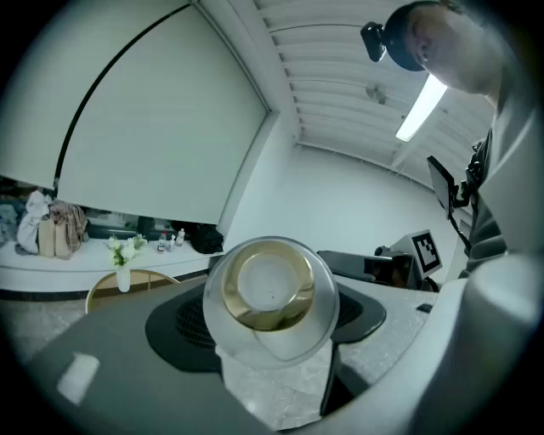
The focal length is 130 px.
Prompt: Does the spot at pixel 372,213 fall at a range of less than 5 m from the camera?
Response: Yes

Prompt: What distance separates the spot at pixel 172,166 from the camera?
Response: 0.96 m

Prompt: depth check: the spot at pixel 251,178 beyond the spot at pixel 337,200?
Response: No

